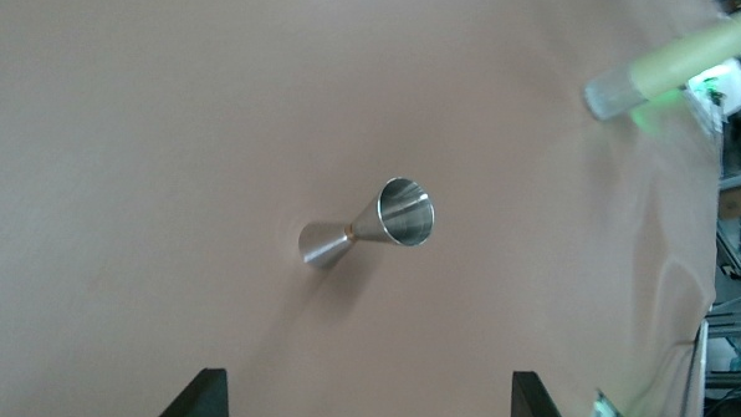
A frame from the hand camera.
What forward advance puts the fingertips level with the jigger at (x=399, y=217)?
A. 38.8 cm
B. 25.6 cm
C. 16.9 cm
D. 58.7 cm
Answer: C
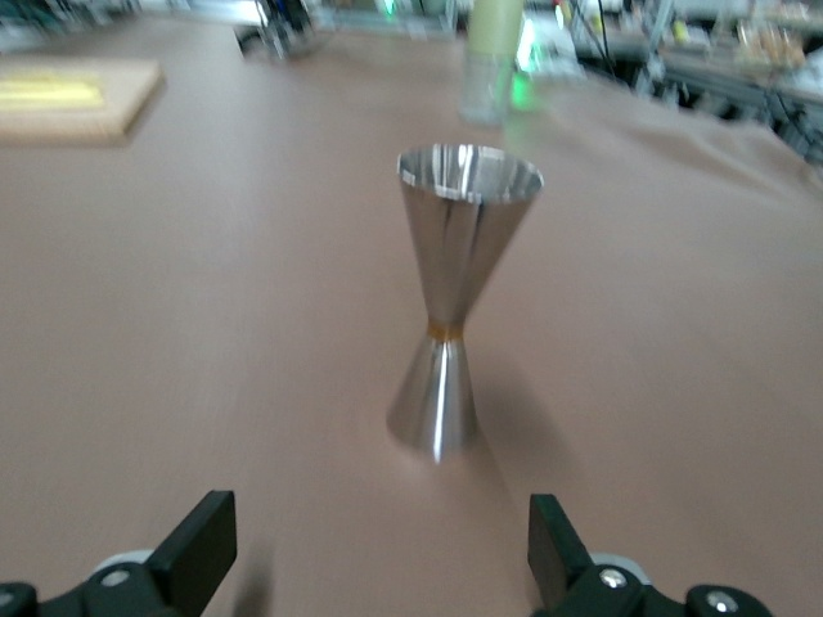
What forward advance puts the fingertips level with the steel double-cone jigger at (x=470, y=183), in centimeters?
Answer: 1.5 cm
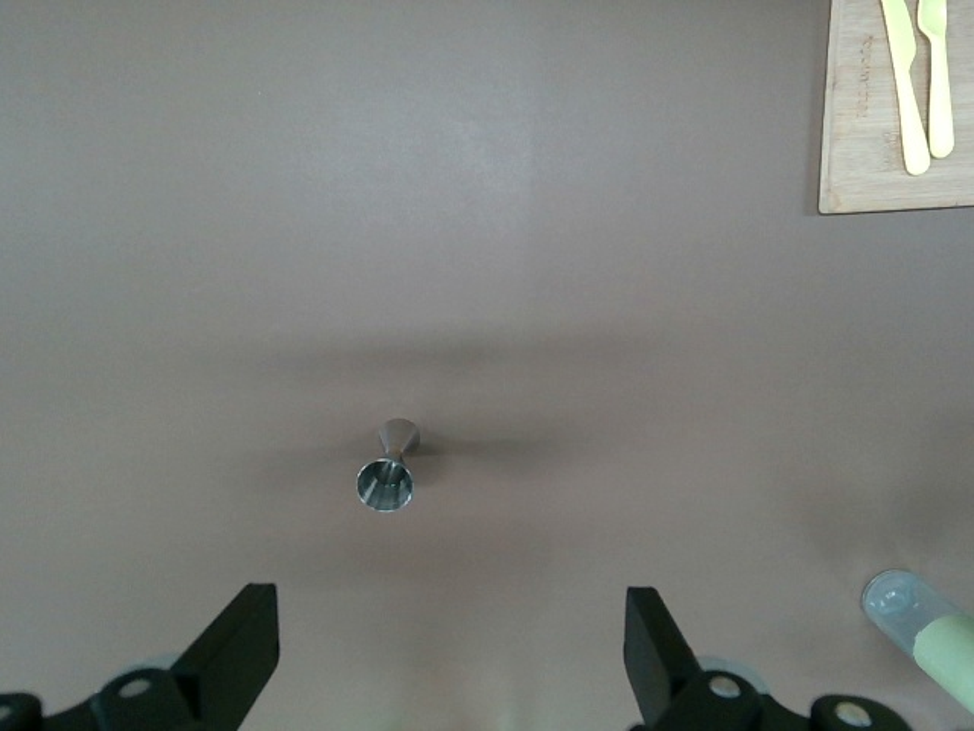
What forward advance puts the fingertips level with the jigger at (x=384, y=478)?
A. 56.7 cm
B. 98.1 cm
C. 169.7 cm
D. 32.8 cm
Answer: D
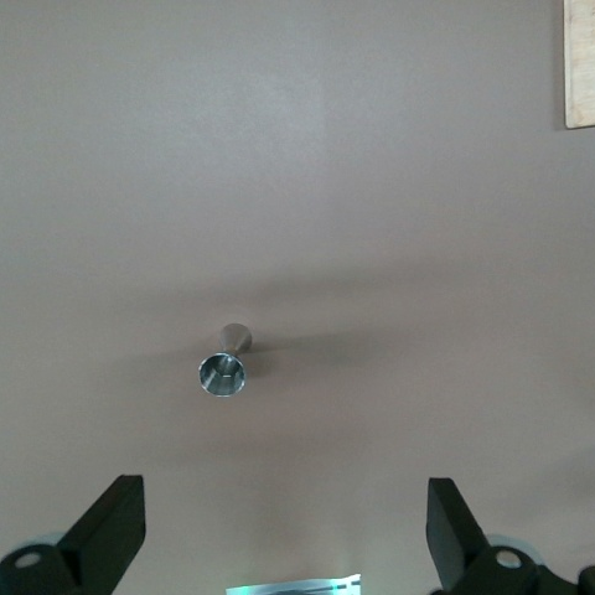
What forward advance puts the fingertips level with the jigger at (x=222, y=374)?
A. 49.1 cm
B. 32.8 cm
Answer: B
